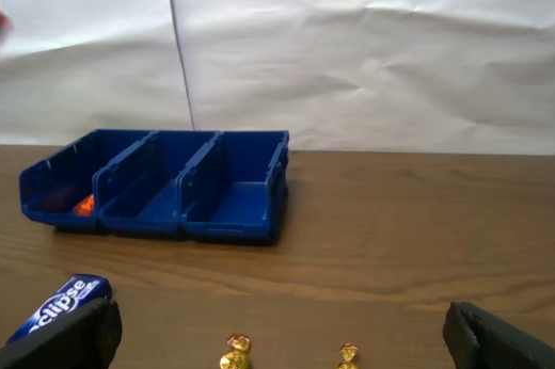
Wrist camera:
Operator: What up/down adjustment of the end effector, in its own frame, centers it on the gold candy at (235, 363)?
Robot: 15.9 cm down.
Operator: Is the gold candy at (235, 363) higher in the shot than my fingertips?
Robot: No.
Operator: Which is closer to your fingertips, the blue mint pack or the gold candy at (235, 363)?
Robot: The gold candy.
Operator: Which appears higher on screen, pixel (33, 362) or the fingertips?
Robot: The fingertips.
